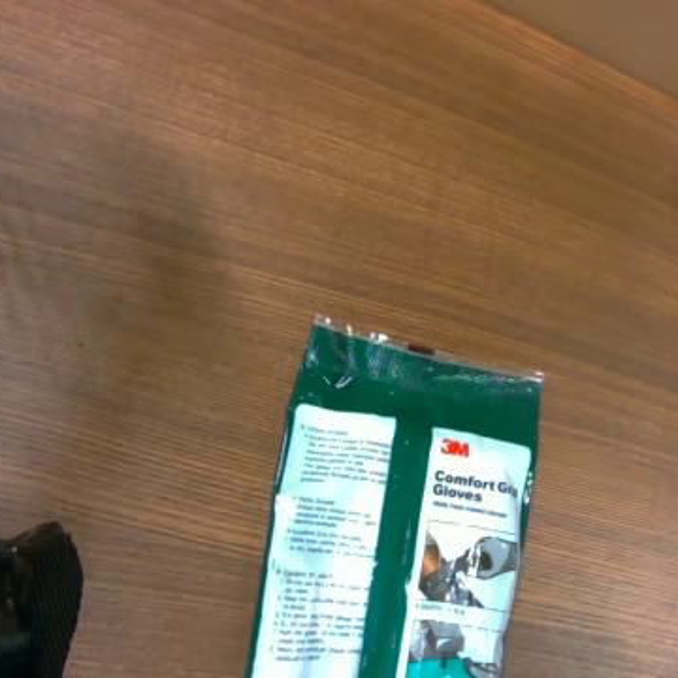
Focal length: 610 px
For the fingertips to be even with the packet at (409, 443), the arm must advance 18.9 cm.
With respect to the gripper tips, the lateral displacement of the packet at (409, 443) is 0.8 cm left.
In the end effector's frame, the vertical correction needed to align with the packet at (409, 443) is 11.4 cm down.
